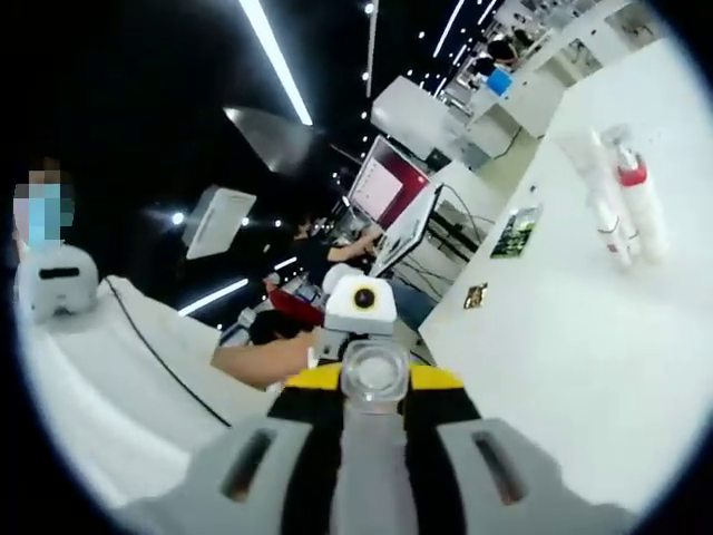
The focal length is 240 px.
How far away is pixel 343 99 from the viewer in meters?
3.57

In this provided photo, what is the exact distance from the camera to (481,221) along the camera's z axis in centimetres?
204.8

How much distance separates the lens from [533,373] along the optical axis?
0.23 metres

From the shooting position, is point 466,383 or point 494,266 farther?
point 494,266

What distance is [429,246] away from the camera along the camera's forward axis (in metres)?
1.99

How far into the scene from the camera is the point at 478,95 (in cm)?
259.4

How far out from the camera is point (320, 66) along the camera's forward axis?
238.4 centimetres

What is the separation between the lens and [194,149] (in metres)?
1.66

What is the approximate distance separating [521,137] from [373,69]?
2.96 metres

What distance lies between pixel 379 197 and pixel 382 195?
2.5cm

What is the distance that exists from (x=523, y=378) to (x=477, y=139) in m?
4.06

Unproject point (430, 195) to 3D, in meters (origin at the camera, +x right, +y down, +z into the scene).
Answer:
(0.171, -0.195, 0.657)

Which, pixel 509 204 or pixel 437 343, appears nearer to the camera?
pixel 437 343

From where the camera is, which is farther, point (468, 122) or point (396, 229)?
point (468, 122)

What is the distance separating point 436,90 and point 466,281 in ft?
18.73

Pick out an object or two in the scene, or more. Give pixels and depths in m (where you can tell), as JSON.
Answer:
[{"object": "monitor", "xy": [384, 190], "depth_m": 0.822}, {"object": "red cap", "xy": [632, 173]}]

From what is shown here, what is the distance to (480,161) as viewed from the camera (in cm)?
383.1

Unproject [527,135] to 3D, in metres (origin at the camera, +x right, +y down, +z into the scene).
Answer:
(2.397, -1.956, 2.637)
